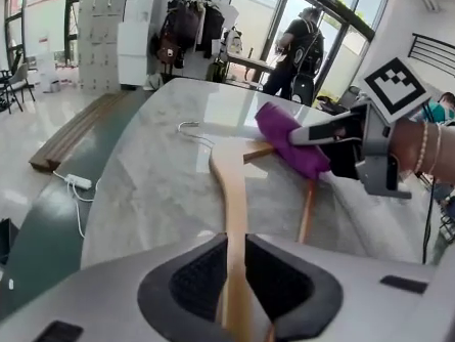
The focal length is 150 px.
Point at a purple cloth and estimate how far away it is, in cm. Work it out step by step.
Location: (274, 121)
Edge pixels: (261, 106), (318, 174)
Apparent size = sqrt((318 - 261)**2 + (174 - 106)**2) = 89 px
True size ~ 14.7 cm
Distance from the camera = focal length * true size / apparent size = 150 * 14.7 / 89 = 24.8 cm
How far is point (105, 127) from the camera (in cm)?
124.9
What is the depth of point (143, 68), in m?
2.041
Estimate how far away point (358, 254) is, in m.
0.150
